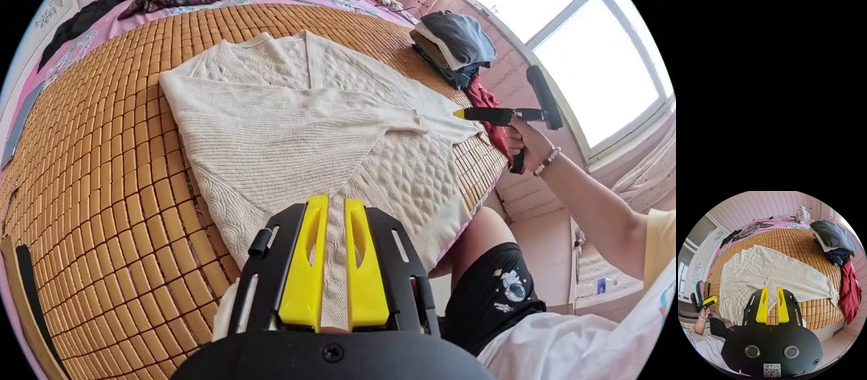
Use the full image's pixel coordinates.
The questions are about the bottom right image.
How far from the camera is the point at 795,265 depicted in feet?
0.907

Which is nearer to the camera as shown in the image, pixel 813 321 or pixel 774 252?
pixel 813 321

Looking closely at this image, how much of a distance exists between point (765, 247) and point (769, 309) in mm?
420

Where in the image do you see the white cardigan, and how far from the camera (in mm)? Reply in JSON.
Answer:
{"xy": [772, 273], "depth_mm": 295}

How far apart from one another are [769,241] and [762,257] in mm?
181

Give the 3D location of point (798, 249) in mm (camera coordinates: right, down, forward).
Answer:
(182, -248, 296)

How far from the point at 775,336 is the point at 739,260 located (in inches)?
21.26

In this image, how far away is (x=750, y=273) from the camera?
336mm

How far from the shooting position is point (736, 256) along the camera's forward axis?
1.413 ft

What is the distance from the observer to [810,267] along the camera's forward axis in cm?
25.1

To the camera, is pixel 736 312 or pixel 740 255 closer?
pixel 736 312

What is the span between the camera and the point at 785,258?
29.9 centimetres

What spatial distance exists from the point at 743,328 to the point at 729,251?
891 mm

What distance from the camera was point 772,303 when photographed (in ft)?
0.863

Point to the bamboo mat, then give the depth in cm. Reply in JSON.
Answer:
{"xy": [795, 240], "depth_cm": 32.0}

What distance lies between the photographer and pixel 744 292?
0.318 meters

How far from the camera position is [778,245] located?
1.102ft

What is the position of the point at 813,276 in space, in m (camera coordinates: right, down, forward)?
(0.219, -0.055, 0.240)

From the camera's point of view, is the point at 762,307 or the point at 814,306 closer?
the point at 762,307
